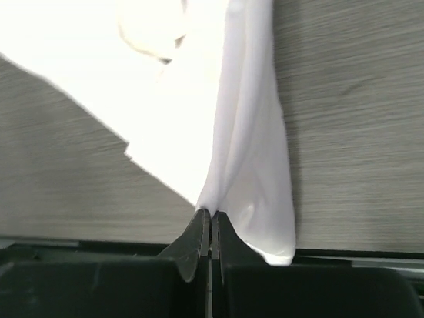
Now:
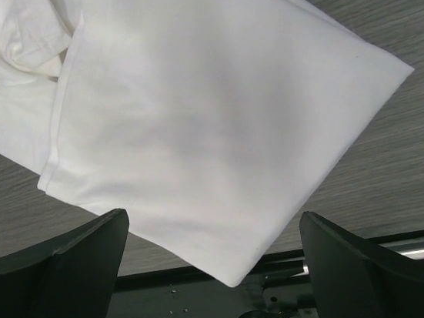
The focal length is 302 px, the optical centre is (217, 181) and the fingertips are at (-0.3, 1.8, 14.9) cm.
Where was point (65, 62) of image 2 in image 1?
[178, 48]
